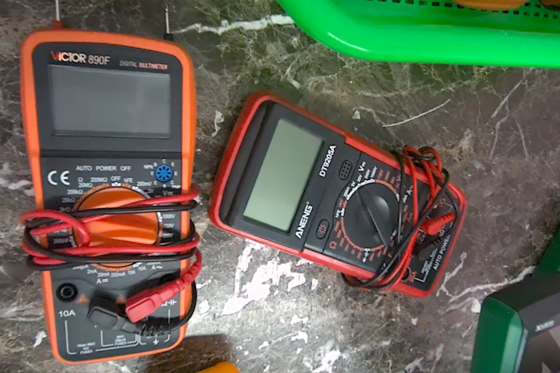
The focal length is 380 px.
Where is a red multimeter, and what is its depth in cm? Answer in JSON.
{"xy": [311, 192], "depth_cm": 24.5}
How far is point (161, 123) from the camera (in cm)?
19.8
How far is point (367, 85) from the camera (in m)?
0.280
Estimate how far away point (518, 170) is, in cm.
34.7
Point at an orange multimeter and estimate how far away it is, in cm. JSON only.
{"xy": [110, 106], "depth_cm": 18.8}
